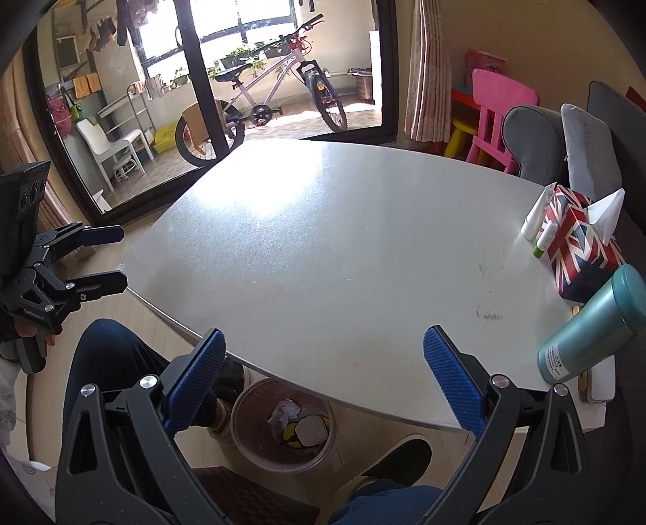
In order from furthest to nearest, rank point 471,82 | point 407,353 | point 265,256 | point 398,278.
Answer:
1. point 471,82
2. point 265,256
3. point 398,278
4. point 407,353

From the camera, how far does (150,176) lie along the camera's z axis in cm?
179.6

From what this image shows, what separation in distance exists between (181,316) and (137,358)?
0.105 metres

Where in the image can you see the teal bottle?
[594,327]

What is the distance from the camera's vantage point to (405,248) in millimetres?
334

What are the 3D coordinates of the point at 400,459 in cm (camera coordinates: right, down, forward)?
(18.8, 48.2, 44.2)

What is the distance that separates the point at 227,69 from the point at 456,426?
10.059 feet

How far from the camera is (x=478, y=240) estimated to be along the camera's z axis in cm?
32.9

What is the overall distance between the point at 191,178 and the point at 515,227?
5.243 feet

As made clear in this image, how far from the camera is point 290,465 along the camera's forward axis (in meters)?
0.375

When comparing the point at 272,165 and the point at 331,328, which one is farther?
the point at 272,165

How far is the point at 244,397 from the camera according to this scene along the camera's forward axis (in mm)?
442

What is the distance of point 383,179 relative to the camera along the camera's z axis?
451mm

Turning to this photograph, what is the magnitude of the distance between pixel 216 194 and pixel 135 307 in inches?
32.32

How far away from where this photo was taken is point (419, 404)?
204 mm

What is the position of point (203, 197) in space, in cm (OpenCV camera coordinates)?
(-26.6, -14.3, 49.5)

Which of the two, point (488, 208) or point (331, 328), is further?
point (488, 208)

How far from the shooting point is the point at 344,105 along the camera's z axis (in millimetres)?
2197
